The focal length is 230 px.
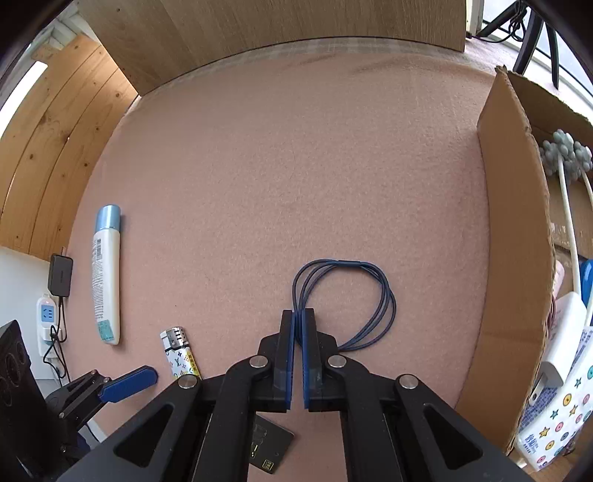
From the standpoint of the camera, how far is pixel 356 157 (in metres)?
0.137

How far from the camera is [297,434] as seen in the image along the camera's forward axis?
11.2 centimetres

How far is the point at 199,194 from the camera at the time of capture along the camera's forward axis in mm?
168

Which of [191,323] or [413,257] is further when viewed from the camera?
[191,323]

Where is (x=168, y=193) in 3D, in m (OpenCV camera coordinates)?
(-0.119, -0.059, 0.182)

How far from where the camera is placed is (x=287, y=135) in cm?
15.6

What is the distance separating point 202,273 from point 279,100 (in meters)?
0.159

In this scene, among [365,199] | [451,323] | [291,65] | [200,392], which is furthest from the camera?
[291,65]

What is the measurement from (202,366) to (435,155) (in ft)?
0.709

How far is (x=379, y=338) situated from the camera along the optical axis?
112 millimetres

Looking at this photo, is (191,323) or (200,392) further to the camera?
(191,323)

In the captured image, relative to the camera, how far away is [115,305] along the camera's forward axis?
16.2 centimetres

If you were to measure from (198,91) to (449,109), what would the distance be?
28.4cm

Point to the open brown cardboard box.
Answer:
[515, 237]

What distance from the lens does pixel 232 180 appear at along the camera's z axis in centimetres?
16.1

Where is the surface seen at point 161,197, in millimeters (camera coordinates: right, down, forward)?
(-130, -57, 184)

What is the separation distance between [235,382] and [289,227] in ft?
0.318

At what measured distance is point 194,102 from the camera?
0.692 ft
